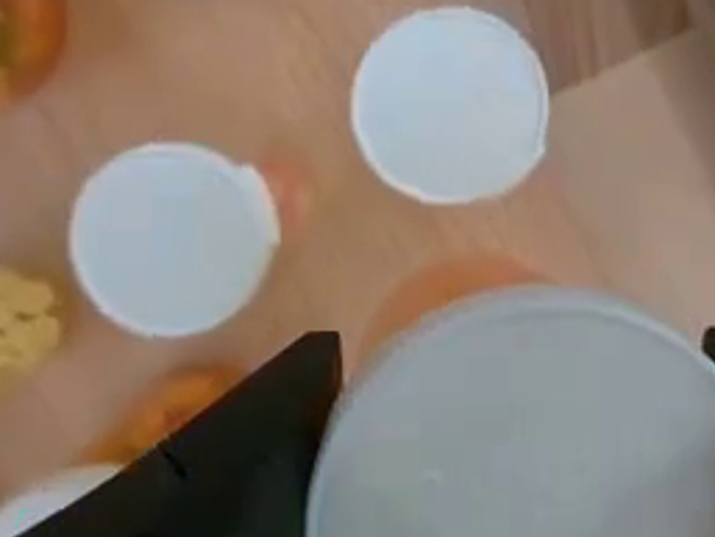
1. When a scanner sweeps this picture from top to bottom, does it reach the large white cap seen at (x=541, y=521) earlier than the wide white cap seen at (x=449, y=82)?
no
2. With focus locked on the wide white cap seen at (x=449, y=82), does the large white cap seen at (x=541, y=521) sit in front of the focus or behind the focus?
in front of the focus
